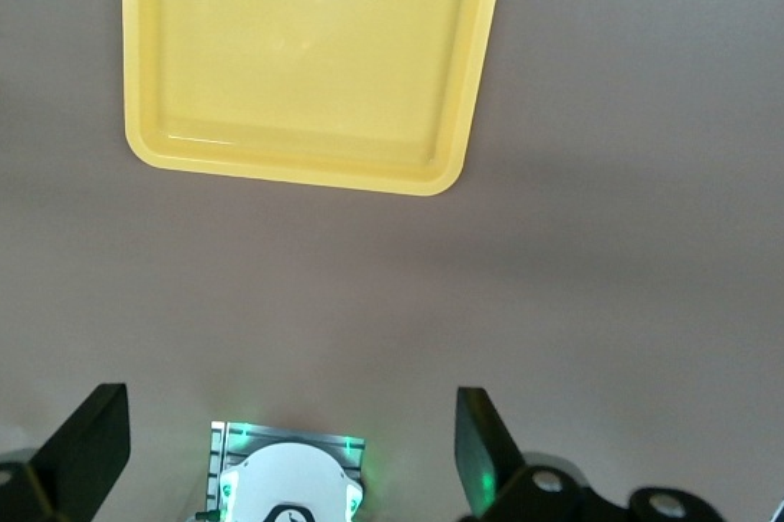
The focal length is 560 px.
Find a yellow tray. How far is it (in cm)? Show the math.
Position in the image: (312, 29)
Edges: (123, 14), (484, 56)
Span in pixels = sqrt((484 - 123)**2 + (56 - 14)**2) = 363 px
Real span ~ 33.5 cm
Depth = focal length * real span / span in pixels = 560 * 33.5 / 363 = 51.7 cm
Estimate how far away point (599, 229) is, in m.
0.602
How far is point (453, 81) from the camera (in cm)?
54.0
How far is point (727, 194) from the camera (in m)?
0.587
